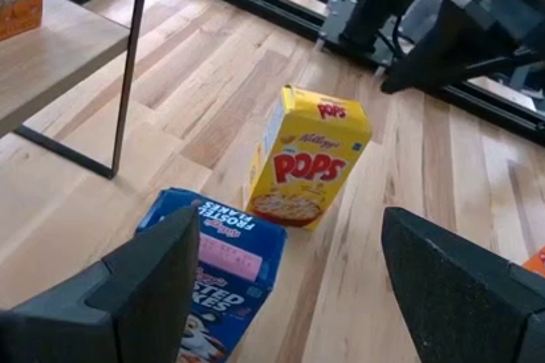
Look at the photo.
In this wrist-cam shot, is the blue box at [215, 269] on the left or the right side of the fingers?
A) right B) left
B
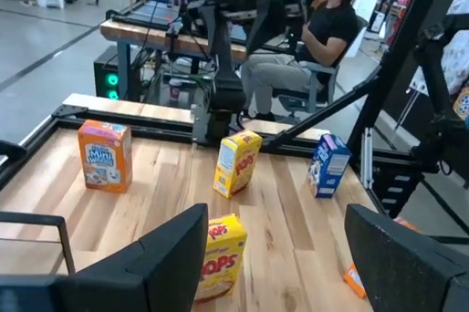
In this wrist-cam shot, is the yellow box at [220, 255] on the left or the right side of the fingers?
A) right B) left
B
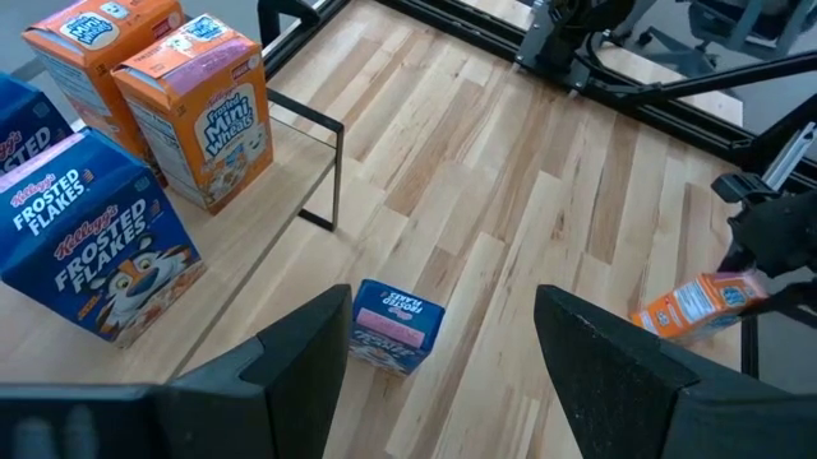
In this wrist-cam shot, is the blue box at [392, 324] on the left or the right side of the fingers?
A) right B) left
B
